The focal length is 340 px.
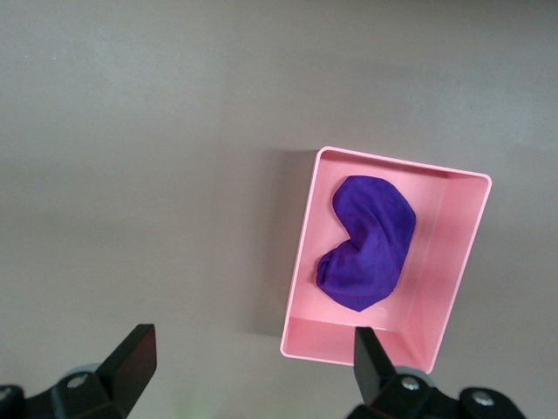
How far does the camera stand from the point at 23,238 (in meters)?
0.575

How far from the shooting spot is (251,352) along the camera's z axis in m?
0.628

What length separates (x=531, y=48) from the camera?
0.507 metres

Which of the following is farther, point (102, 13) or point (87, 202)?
point (87, 202)

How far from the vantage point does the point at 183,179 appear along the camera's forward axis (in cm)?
55.2

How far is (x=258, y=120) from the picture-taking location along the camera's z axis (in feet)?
1.742

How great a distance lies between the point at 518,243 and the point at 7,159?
2.850 ft

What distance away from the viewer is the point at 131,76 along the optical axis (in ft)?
1.691

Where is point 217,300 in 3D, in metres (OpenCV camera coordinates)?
(-0.114, 0.161, 0.603)

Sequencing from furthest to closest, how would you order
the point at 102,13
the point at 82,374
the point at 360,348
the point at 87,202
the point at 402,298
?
the point at 402,298 > the point at 87,202 > the point at 102,13 > the point at 360,348 > the point at 82,374

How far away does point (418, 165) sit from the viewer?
47.2cm

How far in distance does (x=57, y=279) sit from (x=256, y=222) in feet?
1.214

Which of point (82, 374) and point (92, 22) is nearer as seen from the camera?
point (82, 374)

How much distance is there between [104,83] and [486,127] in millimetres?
606

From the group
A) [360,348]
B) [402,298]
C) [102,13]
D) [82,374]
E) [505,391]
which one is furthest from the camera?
[505,391]

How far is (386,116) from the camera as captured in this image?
0.530m

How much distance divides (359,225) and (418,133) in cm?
17.3

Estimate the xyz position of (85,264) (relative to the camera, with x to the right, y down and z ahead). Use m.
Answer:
(-0.343, 0.095, 0.586)

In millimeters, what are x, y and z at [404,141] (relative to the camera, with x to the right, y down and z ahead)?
(199, -111, 540)

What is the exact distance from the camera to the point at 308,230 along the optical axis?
0.573 meters

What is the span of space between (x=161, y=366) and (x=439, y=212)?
1.892 feet

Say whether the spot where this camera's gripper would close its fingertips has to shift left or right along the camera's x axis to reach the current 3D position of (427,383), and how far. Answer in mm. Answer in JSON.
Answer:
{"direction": "right", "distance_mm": 57}

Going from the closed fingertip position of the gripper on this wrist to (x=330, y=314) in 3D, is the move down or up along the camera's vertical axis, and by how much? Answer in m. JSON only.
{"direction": "down", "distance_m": 0.128}

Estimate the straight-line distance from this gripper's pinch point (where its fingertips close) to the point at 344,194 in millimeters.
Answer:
408

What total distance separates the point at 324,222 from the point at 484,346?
0.390 metres

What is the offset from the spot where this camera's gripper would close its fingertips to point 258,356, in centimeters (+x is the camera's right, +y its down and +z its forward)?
(-3.2, 21.3, 46.7)

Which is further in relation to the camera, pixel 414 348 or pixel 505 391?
pixel 505 391
